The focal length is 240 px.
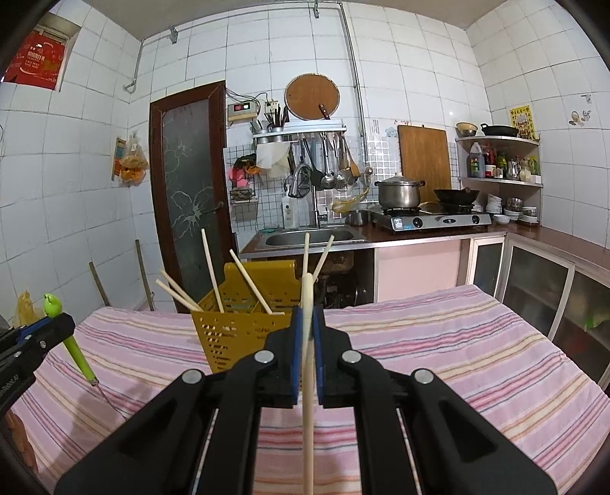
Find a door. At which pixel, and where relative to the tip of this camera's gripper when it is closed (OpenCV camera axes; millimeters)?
[191,190], offset (-826, -459, 1379)

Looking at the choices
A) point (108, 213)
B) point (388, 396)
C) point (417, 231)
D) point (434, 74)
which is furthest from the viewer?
point (434, 74)

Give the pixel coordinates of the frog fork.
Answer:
(78, 352)

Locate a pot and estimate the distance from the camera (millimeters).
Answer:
(398, 192), 1144 millimeters

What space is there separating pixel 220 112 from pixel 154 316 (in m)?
1.44

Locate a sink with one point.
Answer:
[309, 238]

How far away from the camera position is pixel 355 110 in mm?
1385

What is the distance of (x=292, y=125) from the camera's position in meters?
1.36

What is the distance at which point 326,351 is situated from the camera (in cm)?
8.7

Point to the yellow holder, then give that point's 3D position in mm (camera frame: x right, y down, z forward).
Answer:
[244, 331], at (-74, 99, 264)

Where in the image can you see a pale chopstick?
(307, 400)

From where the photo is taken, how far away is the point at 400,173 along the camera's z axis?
4.872ft

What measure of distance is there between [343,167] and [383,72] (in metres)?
0.87

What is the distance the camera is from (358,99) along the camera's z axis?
4.459 ft

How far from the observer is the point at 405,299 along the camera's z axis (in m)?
0.48

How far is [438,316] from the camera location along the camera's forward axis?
15.47 inches

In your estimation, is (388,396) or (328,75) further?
(328,75)

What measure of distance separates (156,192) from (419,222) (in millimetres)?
1783

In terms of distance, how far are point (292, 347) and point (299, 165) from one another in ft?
4.48

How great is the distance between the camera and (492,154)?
1.26m

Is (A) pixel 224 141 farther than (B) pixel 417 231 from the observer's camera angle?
Yes

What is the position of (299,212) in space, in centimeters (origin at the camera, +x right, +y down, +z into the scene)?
(-4.5, -23.9, 150.2)

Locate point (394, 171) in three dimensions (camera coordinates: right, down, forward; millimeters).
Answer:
(609, -546, 1488)
